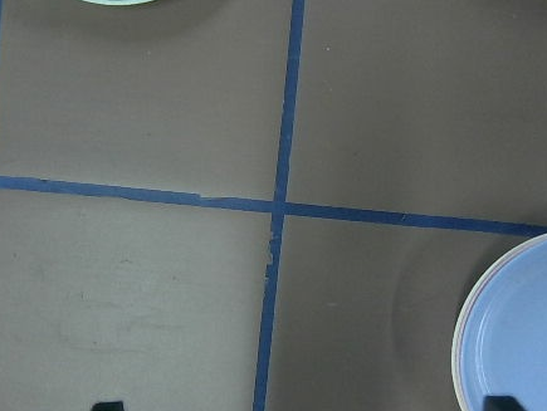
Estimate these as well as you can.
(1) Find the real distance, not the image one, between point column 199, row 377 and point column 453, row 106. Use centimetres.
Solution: Somewhere around 30.3 cm.
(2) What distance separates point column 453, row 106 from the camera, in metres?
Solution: Estimated at 0.477 m.
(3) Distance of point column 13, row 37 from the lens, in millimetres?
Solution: Maybe 465 mm.
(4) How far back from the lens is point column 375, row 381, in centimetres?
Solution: 48.3 cm from the camera.
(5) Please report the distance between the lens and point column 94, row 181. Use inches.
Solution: The depth is 18.6 in.
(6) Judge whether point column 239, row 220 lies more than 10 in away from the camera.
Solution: yes
